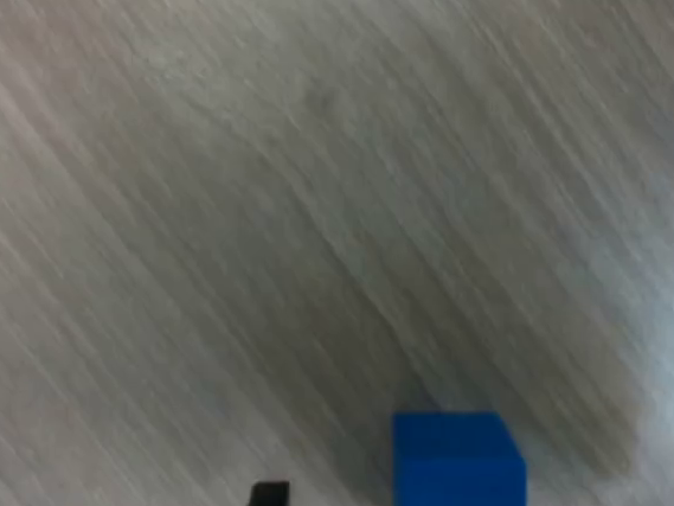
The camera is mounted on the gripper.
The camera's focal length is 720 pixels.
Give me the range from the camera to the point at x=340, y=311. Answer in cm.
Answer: The camera sees the point at x=340, y=311 at a depth of 16.7 cm.
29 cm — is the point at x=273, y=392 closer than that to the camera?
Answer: yes
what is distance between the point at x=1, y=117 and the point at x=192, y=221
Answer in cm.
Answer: The distance from the point at x=1, y=117 to the point at x=192, y=221 is 4.7 cm.
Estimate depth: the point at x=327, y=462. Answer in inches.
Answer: The camera is separated from the point at x=327, y=462 by 6.8 in.
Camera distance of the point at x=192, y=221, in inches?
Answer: The z-distance from the camera to the point at x=192, y=221 is 6.5 in.
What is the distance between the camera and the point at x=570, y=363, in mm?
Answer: From the viewpoint of this photo, the point at x=570, y=363 is 168 mm away.
